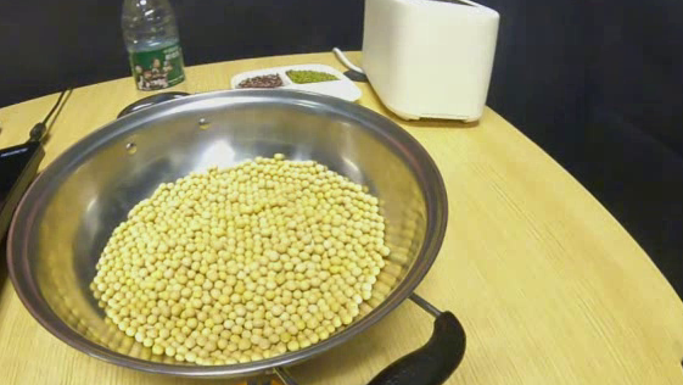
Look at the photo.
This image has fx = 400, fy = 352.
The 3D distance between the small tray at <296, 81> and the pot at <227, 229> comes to 0.330 meters.
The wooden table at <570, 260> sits 0.256 meters from the camera.
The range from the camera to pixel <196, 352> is 0.164 meters.
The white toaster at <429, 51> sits 0.365 meters from the camera.
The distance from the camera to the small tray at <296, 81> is 0.498 meters.
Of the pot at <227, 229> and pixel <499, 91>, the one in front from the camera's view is the pot at <227, 229>.
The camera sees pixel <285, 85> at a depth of 0.487 meters.
